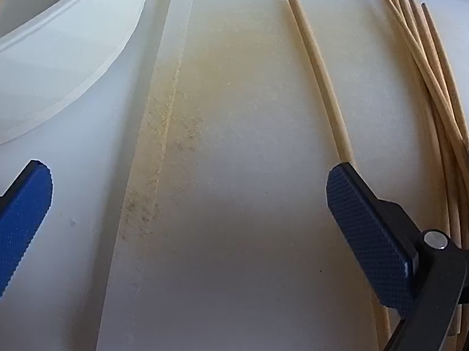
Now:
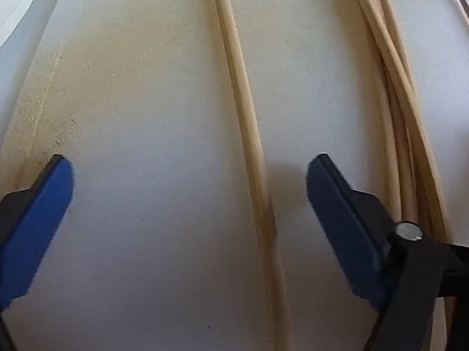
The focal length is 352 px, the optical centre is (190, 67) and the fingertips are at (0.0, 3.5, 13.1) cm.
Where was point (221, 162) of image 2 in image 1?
[316, 155]
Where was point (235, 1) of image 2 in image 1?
[314, 28]
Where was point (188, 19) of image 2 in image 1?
[278, 40]
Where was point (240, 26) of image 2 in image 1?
[321, 47]
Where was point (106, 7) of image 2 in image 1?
[210, 28]
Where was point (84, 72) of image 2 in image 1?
[203, 80]
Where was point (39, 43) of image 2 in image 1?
[151, 55]
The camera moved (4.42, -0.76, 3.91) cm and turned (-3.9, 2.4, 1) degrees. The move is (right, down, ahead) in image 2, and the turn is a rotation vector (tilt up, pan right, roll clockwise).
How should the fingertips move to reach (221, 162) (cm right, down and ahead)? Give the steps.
In image 1: (316, 155)
Lens distortion: too large to triangulate
Estimated depth ≈ 12.3 cm
Right of the camera = (x − centre x) × depth ÷ focal length = (221 − 190) × 12.3 ÷ 352 = 1.1 cm
Down from the camera = (y − centre y) × depth ÷ focal length = (162 − 67) × 12.3 ÷ 352 = 3.3 cm
From the fingertips = (right, down, depth) − fingertips = (1.1, 3.3, 12.3) − (0.0, 3.5, 13.1) = (1.1, -0.2, -0.8) cm
Would the fingertips close on that exact spot? yes
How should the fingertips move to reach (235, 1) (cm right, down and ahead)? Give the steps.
In image 1: (314, 28)
Lens distortion: too large to triangulate
Estimated depth ≈ 17.1 cm
Right of the camera = (x − centre x) × depth ÷ focal length = (235 − 190) × 17.1 ÷ 352 = 2.2 cm
Down from the camera = (y − centre y) × depth ÷ focal length = (1 − 67) × 17.1 ÷ 352 = -3.2 cm
From the fingertips = (right, down, depth) − fingertips = (2.2, -3.2, 17.1) − (0.0, 3.5, 13.1) = (2.2, -6.7, 4.0) cm
Would the fingertips close on that exact spot? no
